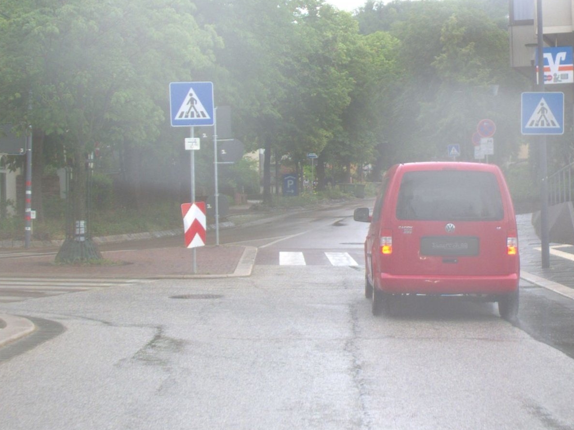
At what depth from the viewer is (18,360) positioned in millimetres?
14512

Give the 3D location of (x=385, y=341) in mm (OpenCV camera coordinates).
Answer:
(979, 1248, 16437)

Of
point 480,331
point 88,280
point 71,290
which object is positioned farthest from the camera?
point 88,280

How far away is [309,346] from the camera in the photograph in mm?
15740

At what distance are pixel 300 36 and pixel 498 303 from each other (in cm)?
3395

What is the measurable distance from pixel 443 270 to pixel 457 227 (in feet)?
1.68

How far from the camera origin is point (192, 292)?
2412 centimetres

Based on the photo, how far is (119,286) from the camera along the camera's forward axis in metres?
25.6

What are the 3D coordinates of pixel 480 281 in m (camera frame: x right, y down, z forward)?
(2.16, 0.74, 18.44)

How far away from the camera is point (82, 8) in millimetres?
28735

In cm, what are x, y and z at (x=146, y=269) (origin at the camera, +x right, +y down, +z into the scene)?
(-248, 95, 2921)

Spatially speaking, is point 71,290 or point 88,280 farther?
point 88,280

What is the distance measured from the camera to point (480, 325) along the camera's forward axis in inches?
727

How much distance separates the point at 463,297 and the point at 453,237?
0.70 metres

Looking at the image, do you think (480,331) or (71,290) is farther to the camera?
(71,290)

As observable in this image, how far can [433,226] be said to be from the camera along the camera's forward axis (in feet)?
60.8

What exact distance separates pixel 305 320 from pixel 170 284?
6871 millimetres

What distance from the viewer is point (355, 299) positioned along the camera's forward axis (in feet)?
73.7

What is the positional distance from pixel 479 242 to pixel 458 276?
1.47ft

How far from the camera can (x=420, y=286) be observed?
1847 centimetres

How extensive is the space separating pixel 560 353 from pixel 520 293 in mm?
3256

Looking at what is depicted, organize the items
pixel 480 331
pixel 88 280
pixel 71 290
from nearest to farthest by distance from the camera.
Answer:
1. pixel 480 331
2. pixel 71 290
3. pixel 88 280
